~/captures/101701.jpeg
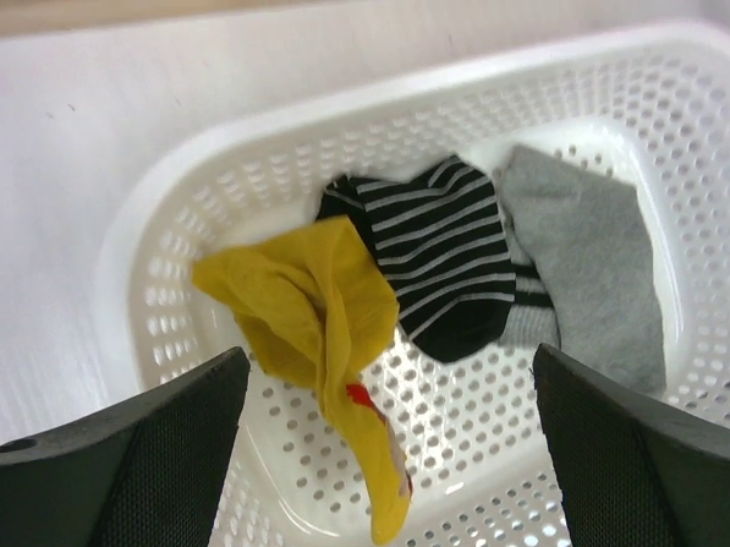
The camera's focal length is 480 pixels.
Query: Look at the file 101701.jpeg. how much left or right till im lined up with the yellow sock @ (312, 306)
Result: 0.032 m to the left
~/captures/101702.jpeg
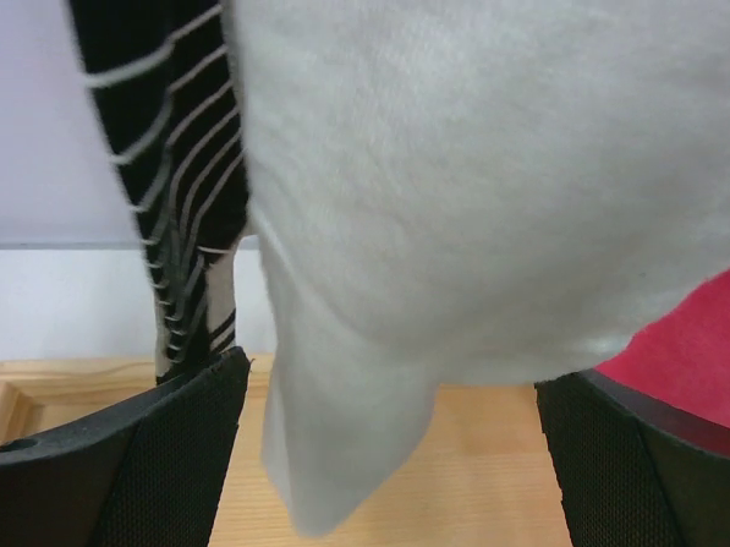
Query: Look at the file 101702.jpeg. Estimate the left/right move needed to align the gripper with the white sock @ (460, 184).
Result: 0.013 m to the right
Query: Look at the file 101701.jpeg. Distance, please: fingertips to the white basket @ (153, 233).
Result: 0.097 m
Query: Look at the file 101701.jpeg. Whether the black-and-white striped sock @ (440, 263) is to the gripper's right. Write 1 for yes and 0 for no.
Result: 1
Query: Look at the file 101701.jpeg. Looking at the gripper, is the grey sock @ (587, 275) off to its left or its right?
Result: right
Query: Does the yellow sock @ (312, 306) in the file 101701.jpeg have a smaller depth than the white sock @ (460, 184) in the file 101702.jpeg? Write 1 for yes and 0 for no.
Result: 0
